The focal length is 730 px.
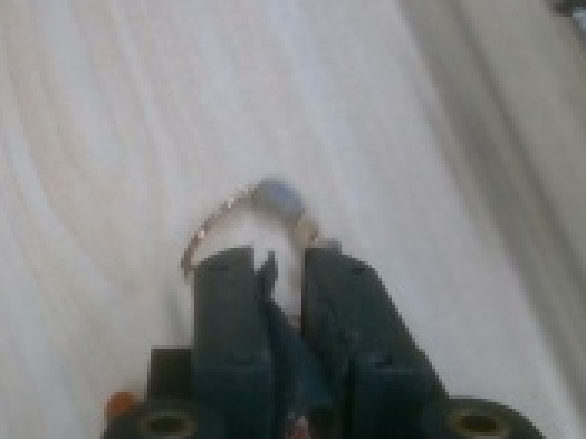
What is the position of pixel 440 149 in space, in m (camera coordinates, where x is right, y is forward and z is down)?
(0.032, 0.169, -0.015)

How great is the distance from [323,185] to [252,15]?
45mm

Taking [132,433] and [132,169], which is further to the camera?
[132,169]

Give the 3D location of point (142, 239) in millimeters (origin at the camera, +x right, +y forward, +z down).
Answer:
(-32, 151, 4)

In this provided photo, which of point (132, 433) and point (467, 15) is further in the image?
point (467, 15)

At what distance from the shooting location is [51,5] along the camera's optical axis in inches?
6.50

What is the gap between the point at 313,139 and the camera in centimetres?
16.5

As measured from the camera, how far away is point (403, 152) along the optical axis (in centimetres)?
16.7

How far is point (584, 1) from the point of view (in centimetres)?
13.7

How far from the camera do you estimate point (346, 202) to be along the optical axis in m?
0.16

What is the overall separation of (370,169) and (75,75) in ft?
0.23

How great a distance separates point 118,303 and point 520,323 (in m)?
0.09

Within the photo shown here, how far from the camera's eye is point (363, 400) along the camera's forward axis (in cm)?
8.0

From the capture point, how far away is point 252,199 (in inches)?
6.21

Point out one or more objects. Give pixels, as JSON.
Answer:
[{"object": "bracelet", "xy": [256, 202]}]

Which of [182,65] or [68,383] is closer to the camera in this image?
[68,383]

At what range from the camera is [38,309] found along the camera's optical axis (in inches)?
5.61
